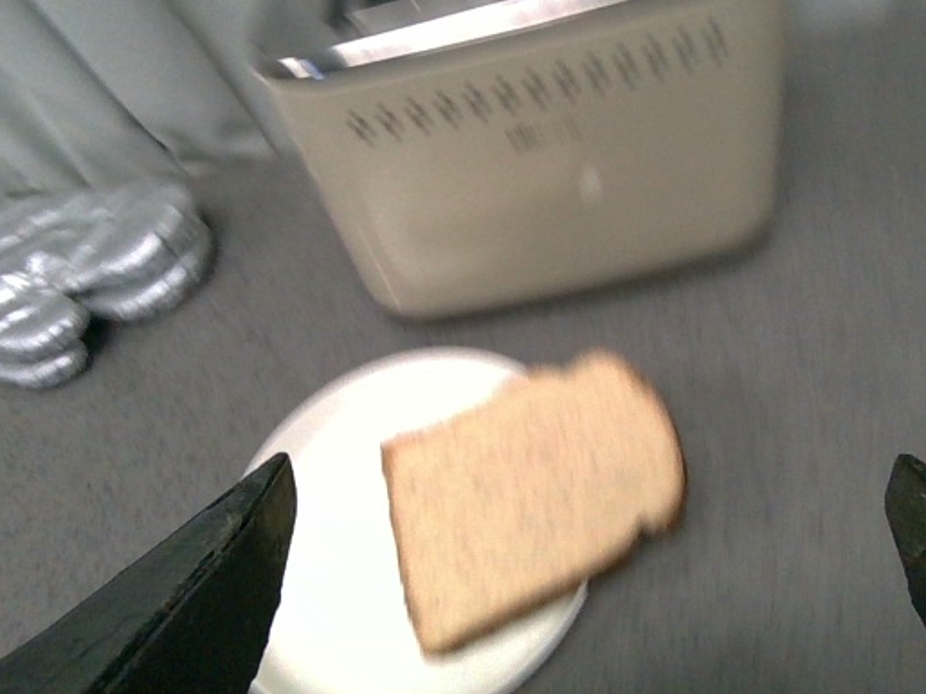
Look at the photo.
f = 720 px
1. Judging by the image, how wide do you think the bread is? [centimeters] Round it. Number only.
13
2. the depth at the bread? [centimeters] Round it. Number only.
32
